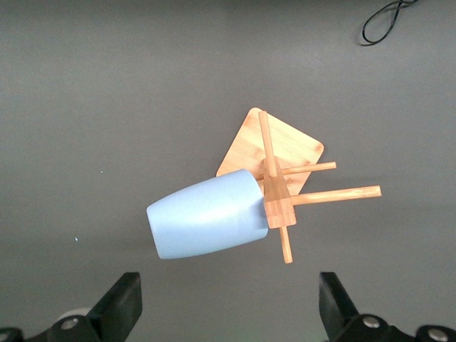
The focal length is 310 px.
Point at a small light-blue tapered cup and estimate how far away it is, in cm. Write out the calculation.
Pixel: (216, 214)
Edge pixels: (198, 183), (217, 250)
Size in pixels = √((217 − 198)² + (250 − 183)²) = 70 px
Actual size ≈ 6.9 cm
Depth = focal length × actual size / size in pixels = 310 × 6.9 / 70 = 30.6 cm
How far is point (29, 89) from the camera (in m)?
0.606
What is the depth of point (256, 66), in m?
0.580
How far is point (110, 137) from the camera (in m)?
0.614
